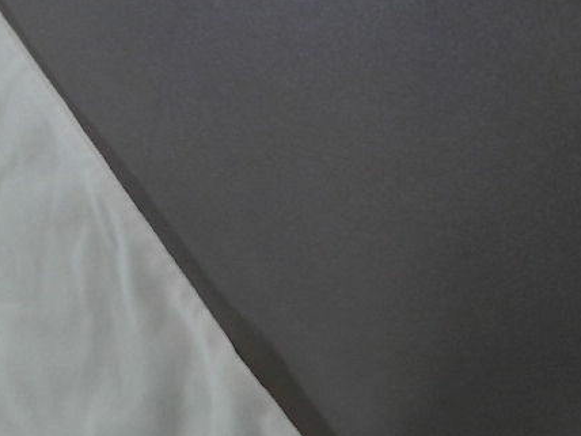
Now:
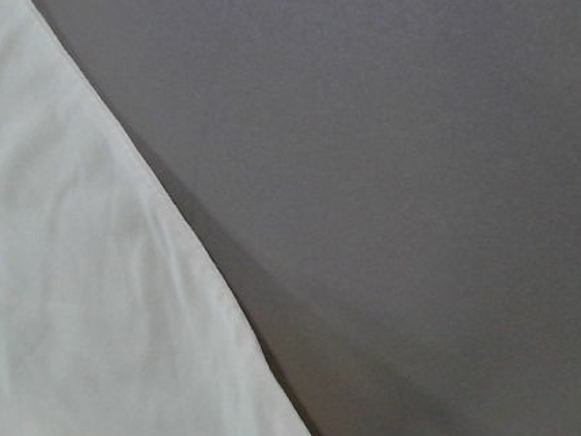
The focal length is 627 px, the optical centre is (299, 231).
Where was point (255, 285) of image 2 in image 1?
[213, 280]
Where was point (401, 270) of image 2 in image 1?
[376, 262]
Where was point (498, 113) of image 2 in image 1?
[486, 85]
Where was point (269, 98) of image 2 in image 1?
[230, 70]
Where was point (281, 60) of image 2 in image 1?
[244, 28]
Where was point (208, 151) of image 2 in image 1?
[162, 130]
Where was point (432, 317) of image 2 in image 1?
[411, 315]
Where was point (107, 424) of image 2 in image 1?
out of view
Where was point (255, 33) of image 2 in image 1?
out of view
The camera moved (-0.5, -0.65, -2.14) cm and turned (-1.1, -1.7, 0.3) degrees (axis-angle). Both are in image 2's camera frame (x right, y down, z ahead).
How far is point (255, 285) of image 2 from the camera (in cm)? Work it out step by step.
Same point in image 1: (213, 280)
Lens distortion: small
Corrected for the turn = (213, 280) rotated by (1.1, 1.7, -0.3) degrees = (232, 268)
Parallax in x = 232 - 255 = -23 px
Pixels from centre = 232 - 299 = -67 px
Depth = (focal length · move right - pixels from centre · move ahead) / parallax = (627 · (-0.5) - (-67) · (-2.14)) / (-23) = (-313.5 - 143.38) / (-23) = -456.88 / (-23) = 19.9 cm
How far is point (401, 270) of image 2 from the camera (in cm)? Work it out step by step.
Same point in image 1: (376, 262)
Lens distortion: small
Corrected for the turn = (376, 262) rotated by (1.1, 1.7, -0.3) degrees = (395, 250)
Parallax in y = 250 - 270 = -20 px
Pixels from centre = 250 - 231 = 19 px
Depth = (focal length · move down - pixels from centre · move ahead) / parallax = (627 · (-0.65) - 19 · (-2.14)) / (-20) = (-407.55 - (-40.66)) / (-20) = -366.89 / (-20) = 18.3 cm
